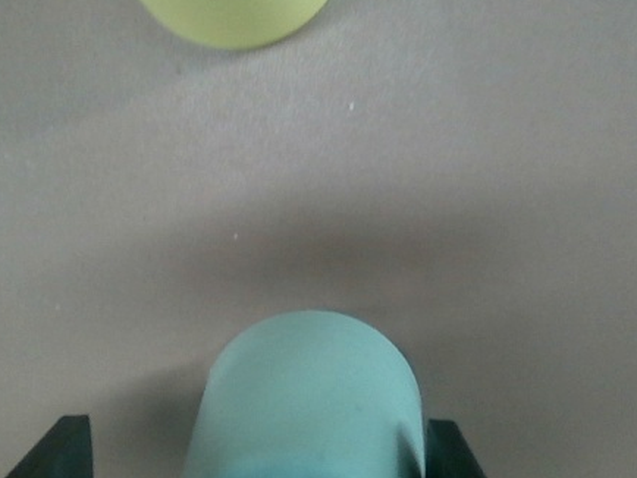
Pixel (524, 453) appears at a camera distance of 0.200 m.
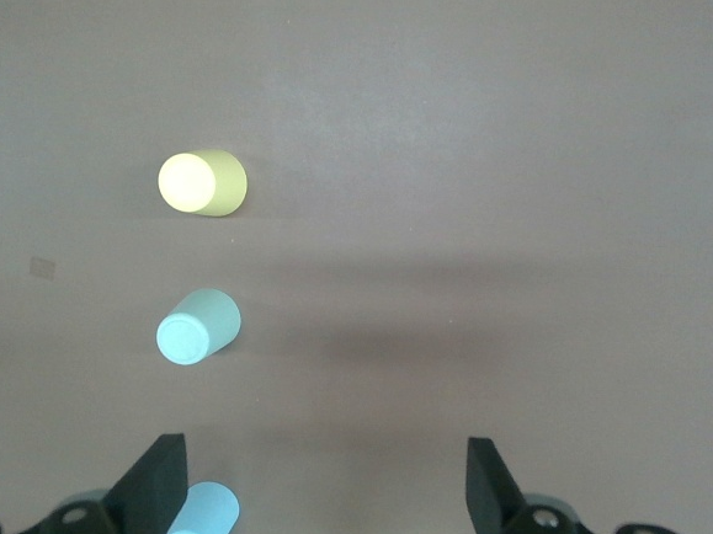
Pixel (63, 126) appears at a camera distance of 0.544 m.
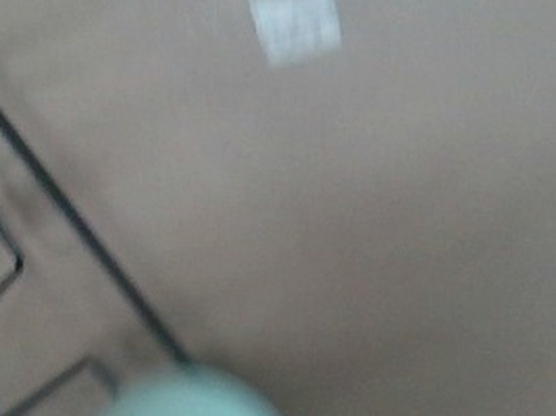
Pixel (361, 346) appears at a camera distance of 0.322 m.
